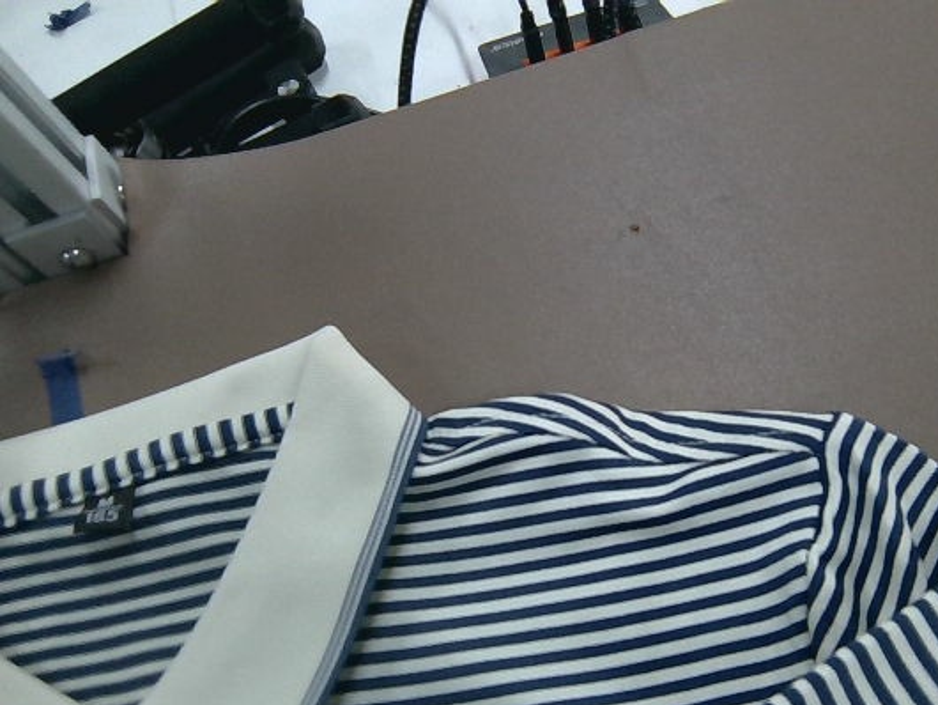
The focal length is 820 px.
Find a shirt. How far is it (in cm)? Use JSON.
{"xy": [308, 615], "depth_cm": 21.0}
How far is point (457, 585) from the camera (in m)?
0.218
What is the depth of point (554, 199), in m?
0.266
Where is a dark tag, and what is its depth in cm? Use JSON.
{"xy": [108, 514], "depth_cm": 22.8}
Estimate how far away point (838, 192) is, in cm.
25.8
